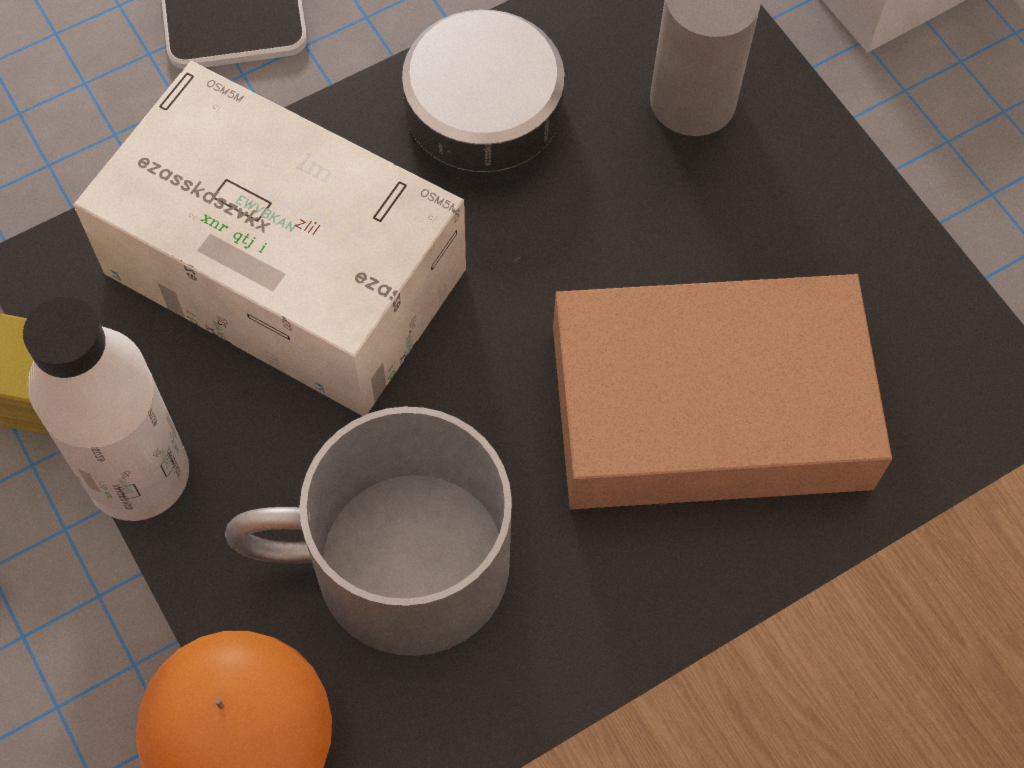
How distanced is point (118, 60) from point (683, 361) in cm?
36.1

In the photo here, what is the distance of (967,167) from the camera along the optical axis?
33.83 inches

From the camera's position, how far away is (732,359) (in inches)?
30.03

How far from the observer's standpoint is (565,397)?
2.483 feet

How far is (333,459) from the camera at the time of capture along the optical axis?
71.4cm

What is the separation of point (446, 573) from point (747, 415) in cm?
15.9

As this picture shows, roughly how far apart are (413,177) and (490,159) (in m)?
0.079

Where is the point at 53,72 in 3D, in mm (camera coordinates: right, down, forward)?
(-250, -170, 878)

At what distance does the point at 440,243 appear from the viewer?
765 millimetres

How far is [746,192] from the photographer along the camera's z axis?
33.46 inches

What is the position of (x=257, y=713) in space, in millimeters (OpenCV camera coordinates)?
(-104, 134, 656)

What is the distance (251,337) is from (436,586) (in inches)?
5.99

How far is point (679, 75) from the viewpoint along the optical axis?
2.697 feet

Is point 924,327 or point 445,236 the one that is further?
point 924,327

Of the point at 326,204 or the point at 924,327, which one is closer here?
the point at 326,204

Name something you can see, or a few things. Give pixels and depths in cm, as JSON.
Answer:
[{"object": "bottle", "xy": [103, 411], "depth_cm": 66.7}]

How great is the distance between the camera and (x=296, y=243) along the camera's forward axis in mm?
754

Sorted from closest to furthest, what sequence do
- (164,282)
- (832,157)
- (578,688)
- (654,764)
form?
(578,688), (164,282), (832,157), (654,764)
